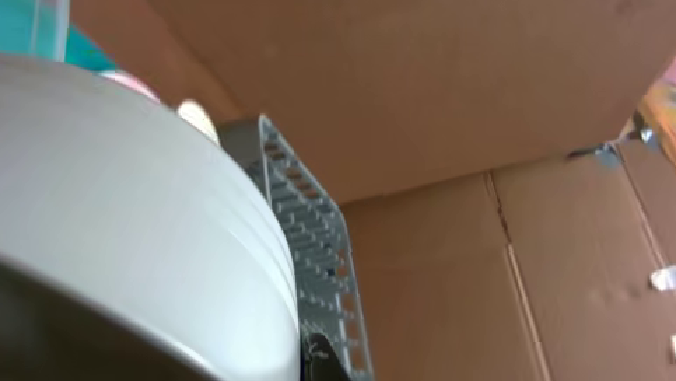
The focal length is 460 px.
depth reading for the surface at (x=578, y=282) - 109.2 cm
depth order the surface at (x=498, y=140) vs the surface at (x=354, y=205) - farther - the surface at (x=354, y=205)
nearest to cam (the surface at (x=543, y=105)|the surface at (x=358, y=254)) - the surface at (x=543, y=105)
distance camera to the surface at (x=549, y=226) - 114.8 cm
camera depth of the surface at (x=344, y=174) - 110.9 cm
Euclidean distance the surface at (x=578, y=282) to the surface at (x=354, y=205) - 57.5 cm
